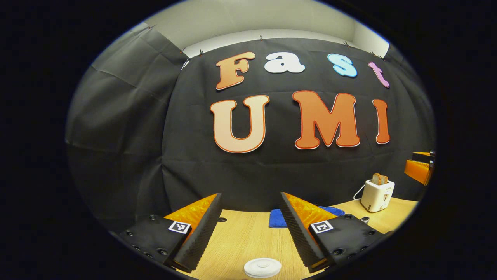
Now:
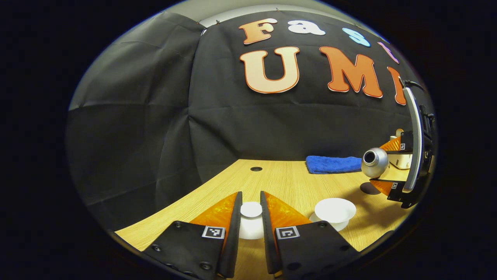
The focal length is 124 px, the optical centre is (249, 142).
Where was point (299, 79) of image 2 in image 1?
[265, 138]
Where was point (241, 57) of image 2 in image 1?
[211, 107]
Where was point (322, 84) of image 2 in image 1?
[289, 142]
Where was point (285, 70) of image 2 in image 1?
[252, 126]
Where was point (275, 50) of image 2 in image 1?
[245, 101]
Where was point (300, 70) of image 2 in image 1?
[267, 127]
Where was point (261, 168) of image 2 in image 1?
[225, 219]
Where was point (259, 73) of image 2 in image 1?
[227, 129]
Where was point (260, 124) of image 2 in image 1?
[225, 180]
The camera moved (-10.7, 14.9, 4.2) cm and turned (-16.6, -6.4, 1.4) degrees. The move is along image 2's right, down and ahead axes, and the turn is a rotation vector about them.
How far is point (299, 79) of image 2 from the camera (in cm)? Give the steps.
Match in image 1: (265, 138)
Lens distortion: too large to triangulate
Estimated depth ≈ 50.2 cm
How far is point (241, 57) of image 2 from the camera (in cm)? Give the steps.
Match in image 1: (211, 107)
Lens distortion: too large to triangulate
Estimated depth ≈ 55.3 cm
